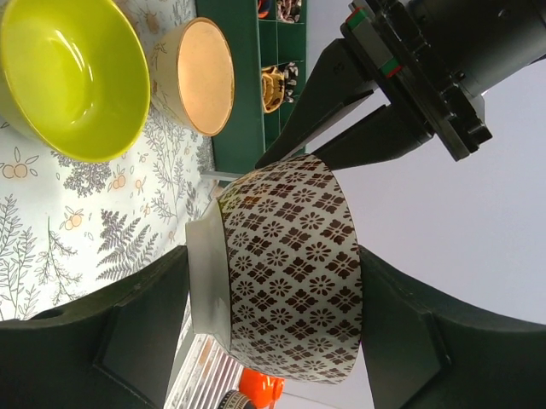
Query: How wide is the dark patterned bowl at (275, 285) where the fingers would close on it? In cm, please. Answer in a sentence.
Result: The physical width of the dark patterned bowl at (275, 285) comes out to 6.7 centimeters.
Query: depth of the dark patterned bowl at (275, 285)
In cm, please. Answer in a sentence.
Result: The camera sees the dark patterned bowl at (275, 285) at a depth of 12.2 centimeters.
